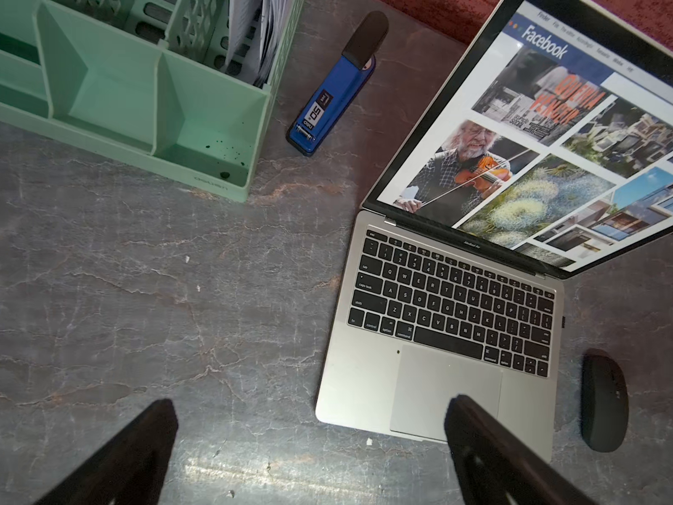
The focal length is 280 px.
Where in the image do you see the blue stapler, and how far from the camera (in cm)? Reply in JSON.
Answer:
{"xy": [325, 104], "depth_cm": 28.9}

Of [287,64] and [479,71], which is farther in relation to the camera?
[287,64]

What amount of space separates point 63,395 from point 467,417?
31.3cm

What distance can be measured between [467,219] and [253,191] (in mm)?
237

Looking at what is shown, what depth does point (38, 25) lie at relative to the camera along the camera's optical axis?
0.175 meters

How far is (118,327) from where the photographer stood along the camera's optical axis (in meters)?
0.243

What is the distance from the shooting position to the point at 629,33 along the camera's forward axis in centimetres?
19.1

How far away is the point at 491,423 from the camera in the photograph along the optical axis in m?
0.083

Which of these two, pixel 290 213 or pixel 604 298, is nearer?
pixel 290 213

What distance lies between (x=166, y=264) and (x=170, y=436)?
0.211 meters

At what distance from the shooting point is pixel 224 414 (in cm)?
26.4

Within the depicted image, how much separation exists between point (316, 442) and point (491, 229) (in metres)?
0.290

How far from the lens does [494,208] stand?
0.313 metres

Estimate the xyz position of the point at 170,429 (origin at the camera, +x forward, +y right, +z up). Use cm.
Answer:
(8.9, -5.5, -5.4)

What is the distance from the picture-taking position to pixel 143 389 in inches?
9.61

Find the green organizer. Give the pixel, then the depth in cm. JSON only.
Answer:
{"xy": [84, 87], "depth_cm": 23.0}

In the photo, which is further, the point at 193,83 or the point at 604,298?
the point at 604,298

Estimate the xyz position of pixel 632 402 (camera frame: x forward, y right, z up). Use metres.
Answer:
(0.442, 0.416, -0.198)

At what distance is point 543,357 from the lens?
0.385 metres
